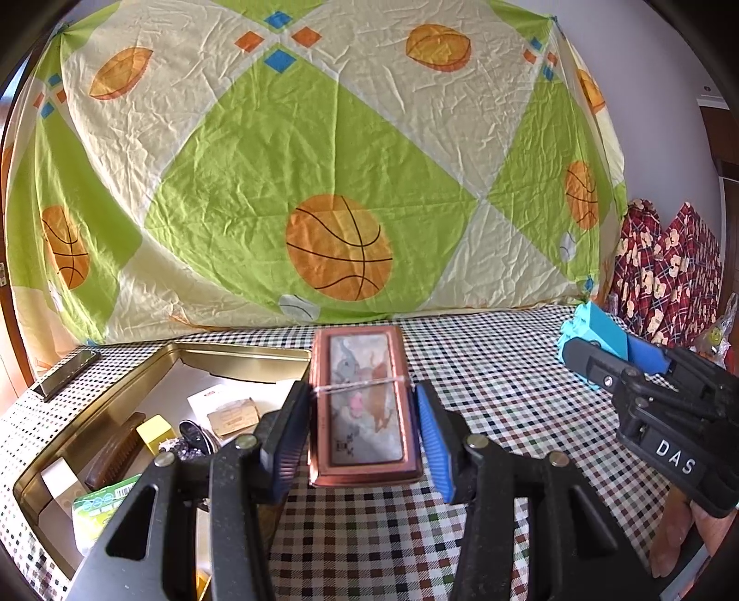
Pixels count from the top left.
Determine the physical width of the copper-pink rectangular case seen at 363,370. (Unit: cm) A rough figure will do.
4 centimetres.
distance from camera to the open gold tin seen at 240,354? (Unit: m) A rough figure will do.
0.29 metres.
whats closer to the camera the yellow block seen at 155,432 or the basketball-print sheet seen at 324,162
The yellow block.
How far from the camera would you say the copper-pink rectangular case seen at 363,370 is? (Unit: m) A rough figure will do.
0.12 metres.
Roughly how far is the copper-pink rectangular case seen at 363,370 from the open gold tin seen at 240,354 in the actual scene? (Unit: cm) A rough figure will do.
22 centimetres.
